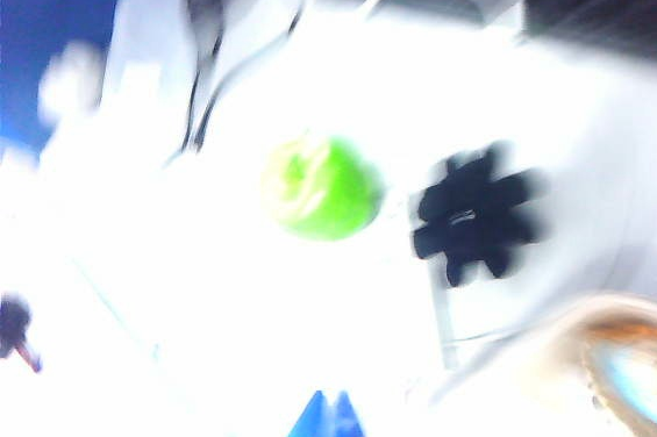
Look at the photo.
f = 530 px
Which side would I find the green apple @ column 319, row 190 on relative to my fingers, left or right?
left
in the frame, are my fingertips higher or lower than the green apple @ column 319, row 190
lower
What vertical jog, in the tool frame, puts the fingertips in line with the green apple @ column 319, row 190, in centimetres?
down by 8.9 centimetres
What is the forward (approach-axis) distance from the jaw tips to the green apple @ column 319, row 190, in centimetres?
~21.5 centimetres
